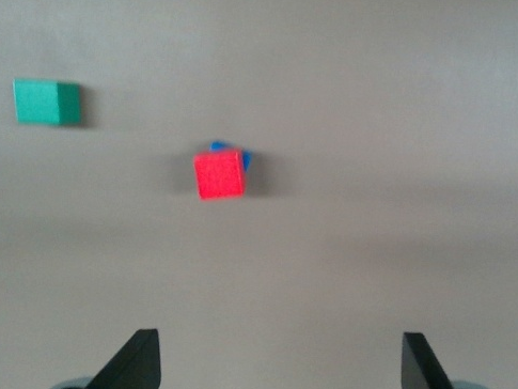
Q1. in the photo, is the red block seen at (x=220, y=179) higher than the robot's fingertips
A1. yes

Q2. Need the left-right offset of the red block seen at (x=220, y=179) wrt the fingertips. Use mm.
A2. 89 to the left

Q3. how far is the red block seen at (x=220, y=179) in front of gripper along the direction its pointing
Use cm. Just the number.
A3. 30.8

